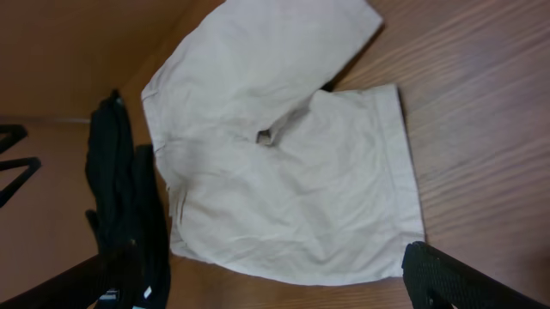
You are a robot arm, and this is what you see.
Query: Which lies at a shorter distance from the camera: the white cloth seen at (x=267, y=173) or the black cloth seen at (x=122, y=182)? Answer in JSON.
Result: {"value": "white cloth"}
